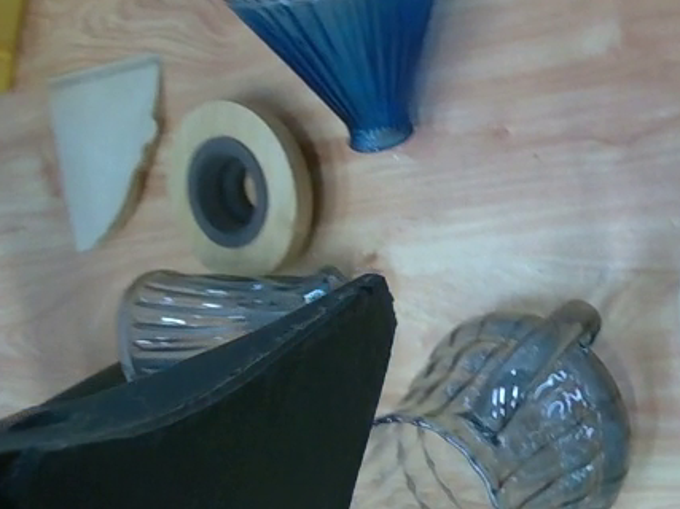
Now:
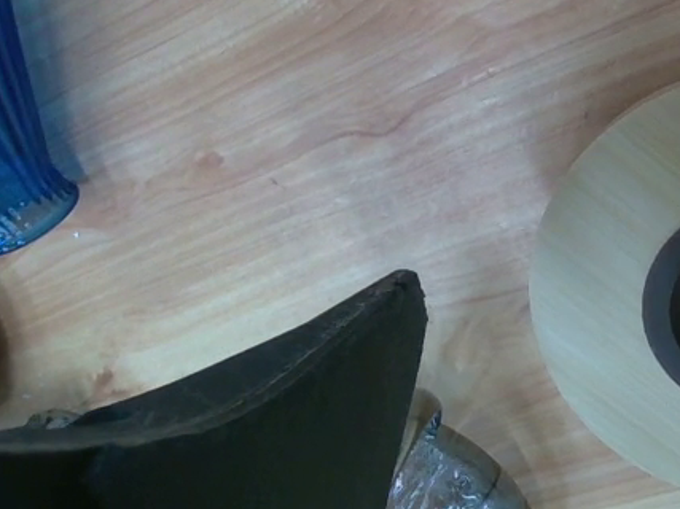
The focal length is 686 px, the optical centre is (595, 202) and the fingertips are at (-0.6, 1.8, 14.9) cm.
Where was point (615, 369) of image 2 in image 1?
out of view
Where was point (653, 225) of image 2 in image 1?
out of view
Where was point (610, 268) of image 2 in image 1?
out of view
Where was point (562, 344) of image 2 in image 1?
out of view
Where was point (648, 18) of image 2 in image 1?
out of view
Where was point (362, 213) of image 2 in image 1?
[585, 192]
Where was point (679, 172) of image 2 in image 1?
out of view
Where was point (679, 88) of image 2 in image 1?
out of view
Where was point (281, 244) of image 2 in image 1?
[523, 197]
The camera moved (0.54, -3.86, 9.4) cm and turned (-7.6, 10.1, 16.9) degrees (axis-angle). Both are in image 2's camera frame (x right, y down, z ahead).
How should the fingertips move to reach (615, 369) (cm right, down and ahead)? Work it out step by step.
Match in image 1: out of view, so can't triangulate
Estimated depth: about 18.2 cm
Right of the camera = (x - centre x) * depth / focal length = (615 - 595) * 18.2 / 686 = 0.5 cm
Down from the camera = (y - centre y) * depth / focal length = (369 - 202) * 18.2 / 686 = 4.4 cm
Offset = (right, down, depth) - fingertips = (0.5, 4.4, 18.2) - (-0.6, 1.8, 14.9) = (1.1, 2.6, 3.3) cm
Between the fingers? no
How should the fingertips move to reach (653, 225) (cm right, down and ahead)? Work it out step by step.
Match in image 1: out of view, so can't triangulate
Estimated depth: about 16.9 cm
Right of the camera = (x - centre x) * depth / focal length = (653 - 595) * 16.9 / 686 = 1.4 cm
Down from the camera = (y - centre y) * depth / focal length = (225 - 202) * 16.9 / 686 = 0.6 cm
Offset = (right, down, depth) - fingertips = (1.4, 0.6, 16.9) - (-0.6, 1.8, 14.9) = (2.0, -1.2, 2.0) cm
Between the fingers? no
